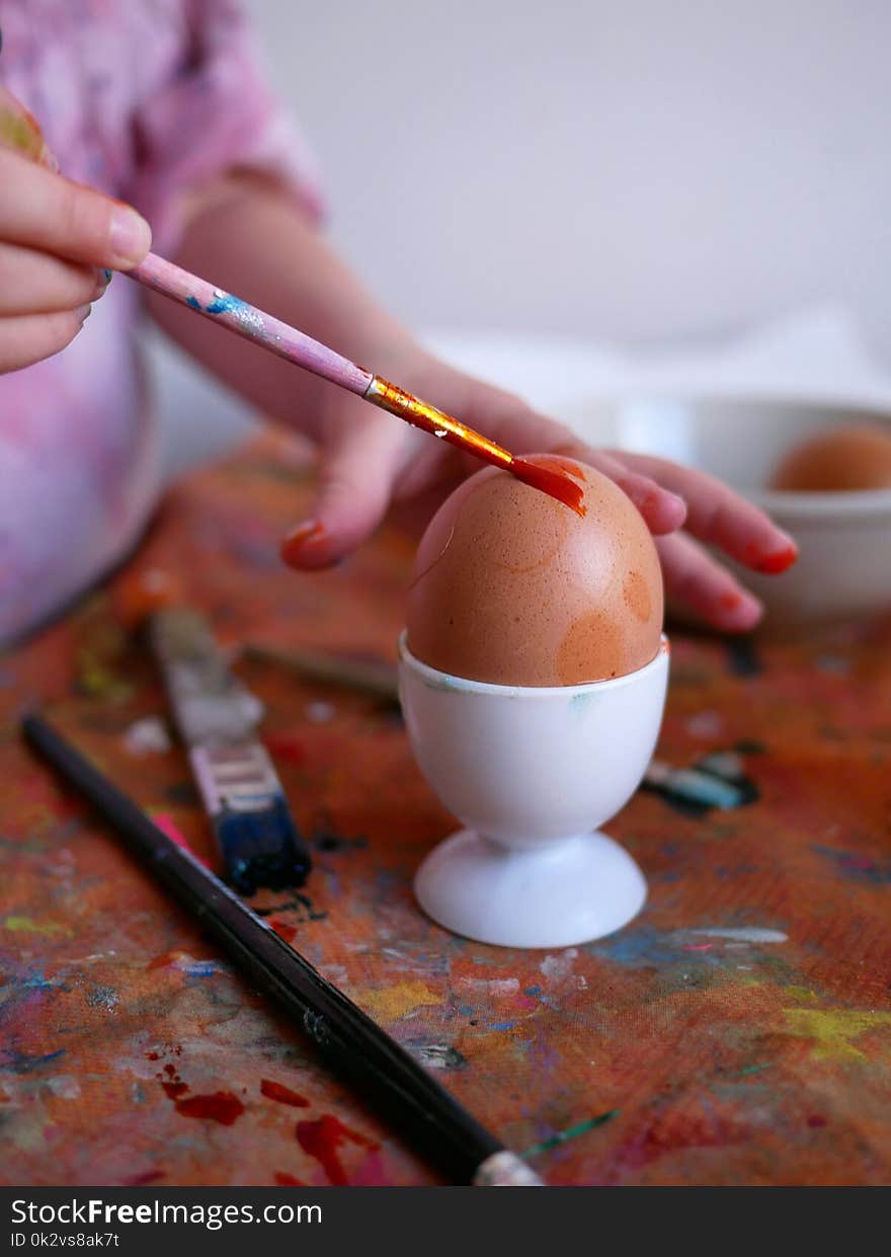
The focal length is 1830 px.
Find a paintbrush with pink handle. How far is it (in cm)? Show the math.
Position in the image: (340, 370)
Edge pixels: (141, 264), (582, 509)
Size in the image = √((582 - 141)² + (509 - 264)²) = 504 px
Physical size ≈ 8.5 cm
Distance from the camera = focal length · physical size / size in the image = 1830 · 8.5 / 504 = 30.9 cm
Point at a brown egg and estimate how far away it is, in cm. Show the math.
Position in the image: (536, 583)
Edge pixels: (412, 585), (661, 580)
Size in the image = √((661 - 412)² + (585 - 580)²) = 249 px
Physical size ≈ 4.3 cm
Distance from the camera = focal length · physical size / size in the image = 1830 · 4.3 / 249 = 31.6 cm
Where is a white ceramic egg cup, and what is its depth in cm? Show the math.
Position in the image: (531, 799)
Edge pixels: (531, 687), (531, 945)
Size in the image = 945 - 687 = 258 px
Physical size ≈ 4.7 cm
Distance from the camera = focal length · physical size / size in the image = 1830 · 4.7 / 258 = 33.3 cm
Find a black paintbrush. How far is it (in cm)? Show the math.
Position in the image: (297, 987)
Edge pixels: (21, 723), (542, 1183)
Size in the image = √((542 - 21)² + (1183 - 723)²) = 695 px
Physical size ≈ 11.3 cm
Distance from the camera = focal length · physical size / size in the image = 1830 · 11.3 / 695 = 29.8 cm
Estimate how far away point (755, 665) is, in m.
0.45
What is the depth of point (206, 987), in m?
0.32
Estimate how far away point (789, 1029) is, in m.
0.30
